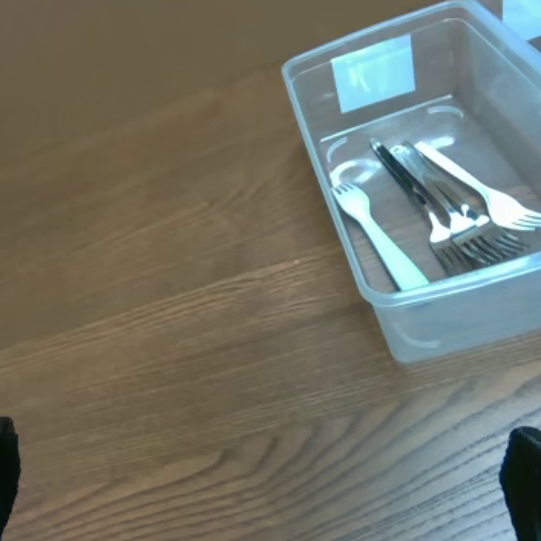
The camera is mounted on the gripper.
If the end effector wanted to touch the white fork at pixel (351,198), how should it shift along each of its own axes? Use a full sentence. You'd move 81 millimetres to the right, 75 millimetres down and 374 millimetres forward.
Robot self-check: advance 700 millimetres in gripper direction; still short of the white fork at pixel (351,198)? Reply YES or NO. NO.
